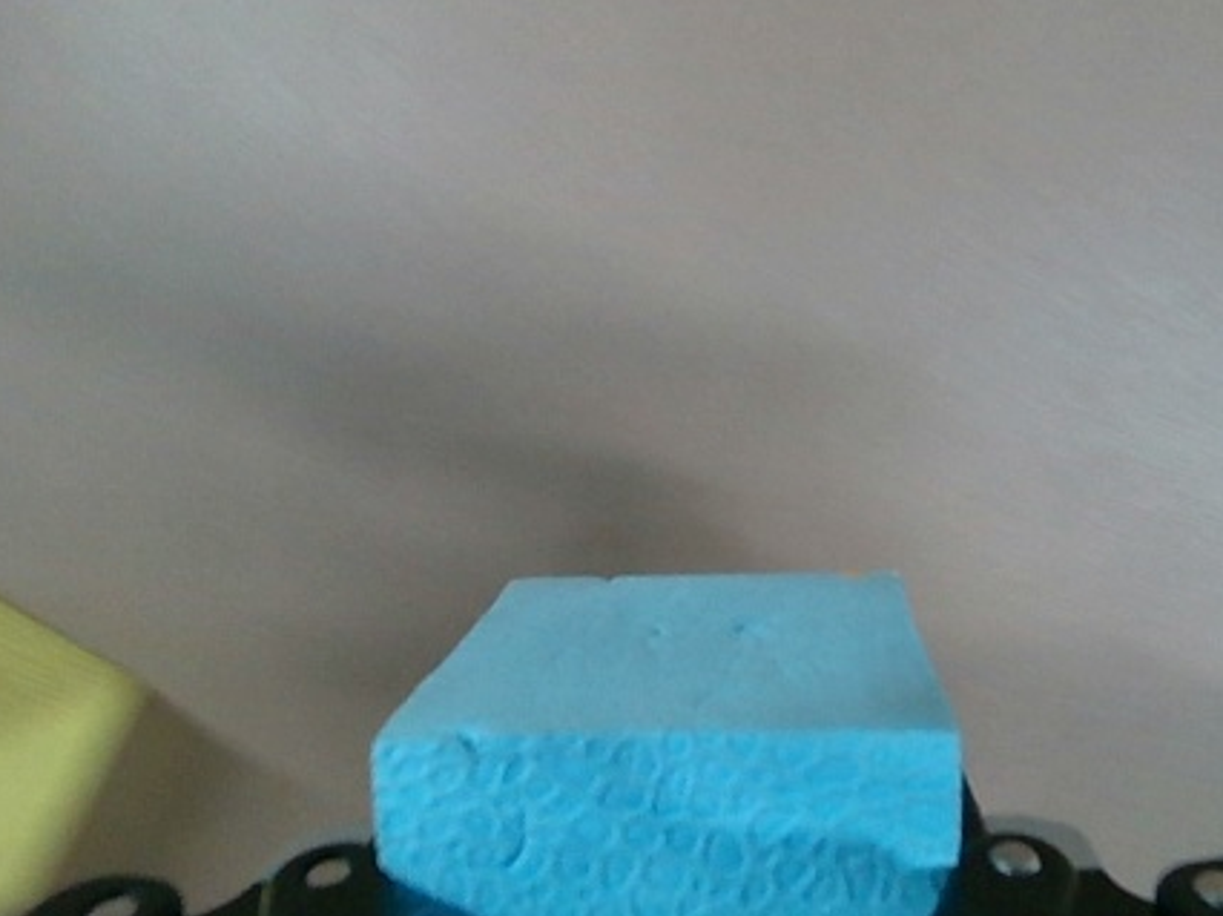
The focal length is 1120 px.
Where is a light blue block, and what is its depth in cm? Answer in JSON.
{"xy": [687, 776], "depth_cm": 11.2}
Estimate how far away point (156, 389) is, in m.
0.272
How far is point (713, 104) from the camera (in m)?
0.263
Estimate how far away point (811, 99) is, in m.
0.262
